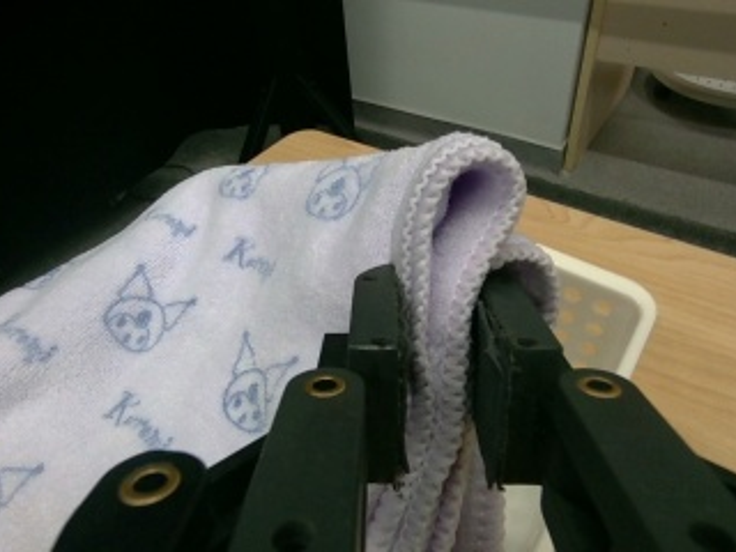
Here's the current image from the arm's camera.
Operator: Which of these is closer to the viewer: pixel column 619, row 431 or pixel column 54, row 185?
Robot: Pixel column 619, row 431.
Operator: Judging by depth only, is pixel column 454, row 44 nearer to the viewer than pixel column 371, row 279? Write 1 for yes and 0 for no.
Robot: 0
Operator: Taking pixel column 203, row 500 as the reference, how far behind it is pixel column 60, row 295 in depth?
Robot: 92 mm.
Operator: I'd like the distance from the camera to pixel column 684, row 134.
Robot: 1416 mm.
